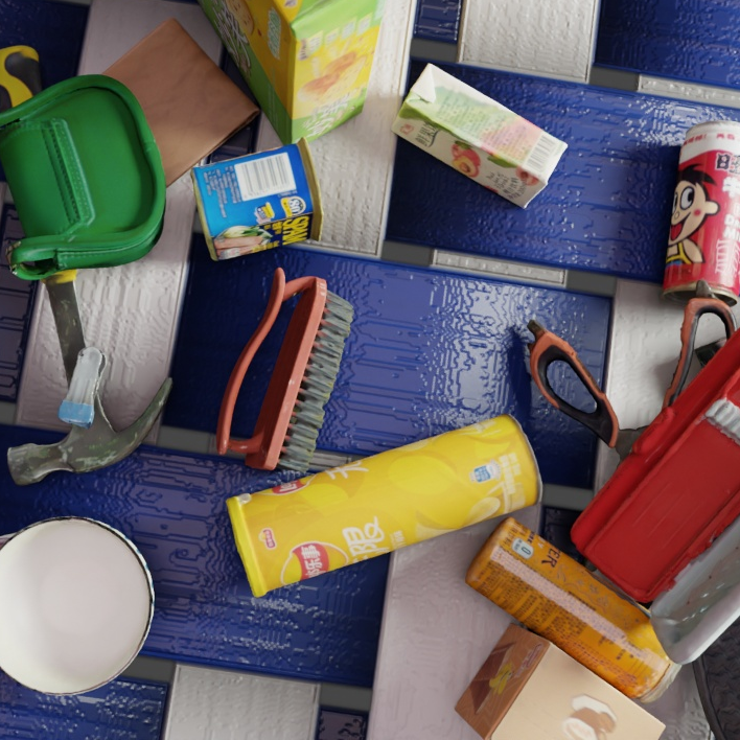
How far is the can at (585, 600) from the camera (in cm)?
67.0
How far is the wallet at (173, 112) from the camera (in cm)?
73.0
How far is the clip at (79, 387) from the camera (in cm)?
67.5
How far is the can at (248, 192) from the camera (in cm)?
68.7
